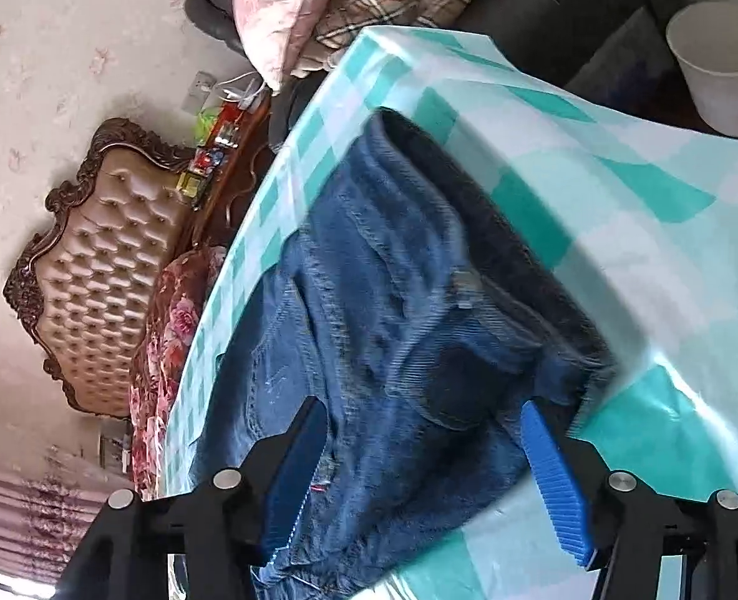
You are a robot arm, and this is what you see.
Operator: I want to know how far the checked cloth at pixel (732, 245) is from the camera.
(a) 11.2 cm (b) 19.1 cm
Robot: (a) 11.2 cm
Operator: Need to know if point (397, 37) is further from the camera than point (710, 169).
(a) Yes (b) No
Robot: (a) Yes
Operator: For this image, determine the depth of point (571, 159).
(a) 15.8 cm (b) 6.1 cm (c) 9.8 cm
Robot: (a) 15.8 cm
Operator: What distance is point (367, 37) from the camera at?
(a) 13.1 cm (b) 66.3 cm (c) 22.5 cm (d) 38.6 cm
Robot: (d) 38.6 cm
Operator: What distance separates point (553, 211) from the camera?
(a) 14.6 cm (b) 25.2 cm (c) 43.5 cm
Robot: (a) 14.6 cm
